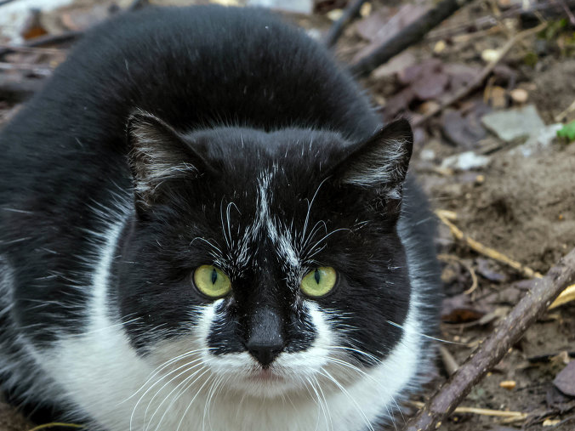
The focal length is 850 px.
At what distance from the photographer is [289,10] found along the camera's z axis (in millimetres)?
5007

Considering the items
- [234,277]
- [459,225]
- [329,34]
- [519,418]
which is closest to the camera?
[234,277]

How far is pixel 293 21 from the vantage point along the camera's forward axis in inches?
193

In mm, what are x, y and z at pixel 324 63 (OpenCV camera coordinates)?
(121, -500, 2829)

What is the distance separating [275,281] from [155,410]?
646 millimetres

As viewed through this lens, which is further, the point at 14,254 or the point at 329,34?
the point at 329,34

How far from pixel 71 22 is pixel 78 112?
2536 millimetres

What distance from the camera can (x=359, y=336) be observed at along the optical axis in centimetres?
205

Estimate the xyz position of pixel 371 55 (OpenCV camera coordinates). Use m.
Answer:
(0.39, -0.75, 4.04)

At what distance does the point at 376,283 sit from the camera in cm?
210

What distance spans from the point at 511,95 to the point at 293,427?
2329mm

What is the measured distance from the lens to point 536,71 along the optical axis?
4.09m

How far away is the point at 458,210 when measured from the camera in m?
3.64

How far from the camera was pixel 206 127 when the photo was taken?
2666mm

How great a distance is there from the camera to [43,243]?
104 inches

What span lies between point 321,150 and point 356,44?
264cm

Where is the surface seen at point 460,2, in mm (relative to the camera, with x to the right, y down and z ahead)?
(813, -1001, 4071)

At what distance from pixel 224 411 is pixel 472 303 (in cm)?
135

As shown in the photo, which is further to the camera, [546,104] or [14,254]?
[546,104]

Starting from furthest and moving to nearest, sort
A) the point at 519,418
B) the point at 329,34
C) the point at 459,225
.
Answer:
the point at 329,34
the point at 459,225
the point at 519,418

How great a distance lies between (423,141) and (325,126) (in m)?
1.44

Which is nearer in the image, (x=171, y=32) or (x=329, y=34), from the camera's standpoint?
(x=171, y=32)

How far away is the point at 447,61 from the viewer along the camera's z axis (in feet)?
14.6
